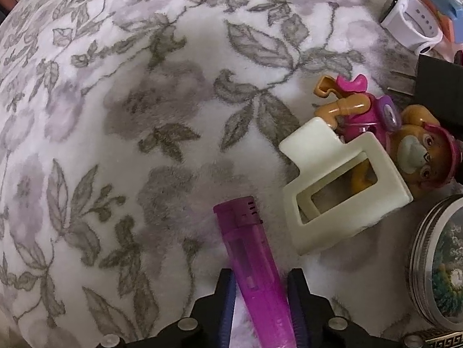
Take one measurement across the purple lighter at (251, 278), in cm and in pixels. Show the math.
Real size ~ 1.9 cm
Edges: (237, 283), (276, 270)
Size in pixels = sqrt((276 - 237)**2 + (283 - 270)**2) = 41 px
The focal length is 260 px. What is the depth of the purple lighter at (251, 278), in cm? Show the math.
Distance from the camera = focal length * real size / size in pixels = 260 * 1.9 / 41 = 12.0 cm
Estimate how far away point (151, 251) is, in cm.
12.9
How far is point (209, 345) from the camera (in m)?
0.071
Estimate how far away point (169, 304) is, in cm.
12.6
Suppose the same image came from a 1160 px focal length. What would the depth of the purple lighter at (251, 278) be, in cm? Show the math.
Distance from the camera = focal length * real size / size in pixels = 1160 * 1.9 / 41 = 53.8 cm
